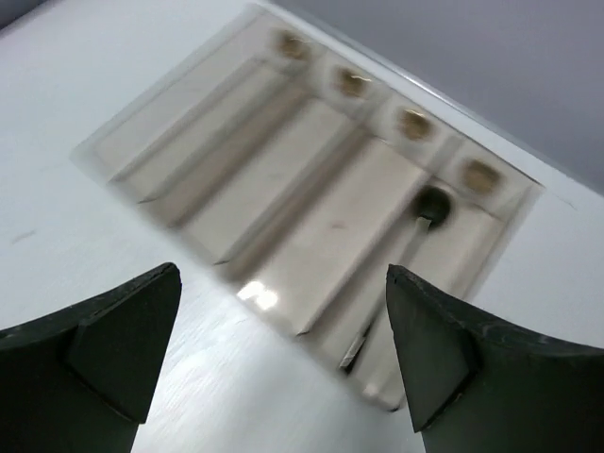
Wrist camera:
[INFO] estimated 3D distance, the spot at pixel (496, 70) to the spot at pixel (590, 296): 260 mm.
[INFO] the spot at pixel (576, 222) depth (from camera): 376 mm.
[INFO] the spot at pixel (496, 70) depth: 418 mm.
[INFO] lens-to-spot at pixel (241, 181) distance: 367 mm.
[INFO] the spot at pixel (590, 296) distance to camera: 347 mm.
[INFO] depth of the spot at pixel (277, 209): 358 mm.
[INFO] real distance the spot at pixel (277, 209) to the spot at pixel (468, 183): 193 mm.
